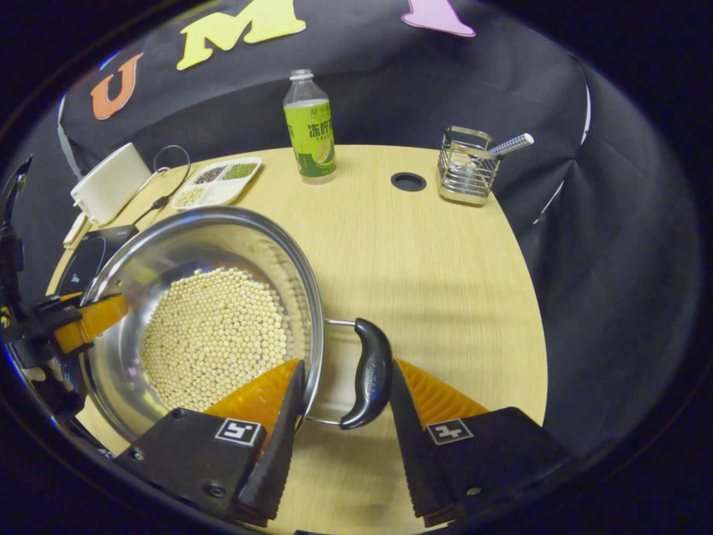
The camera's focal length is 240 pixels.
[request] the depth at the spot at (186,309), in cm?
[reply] 20.2 cm
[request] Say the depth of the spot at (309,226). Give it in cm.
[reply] 30.0 cm
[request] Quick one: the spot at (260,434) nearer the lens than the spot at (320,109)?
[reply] Yep
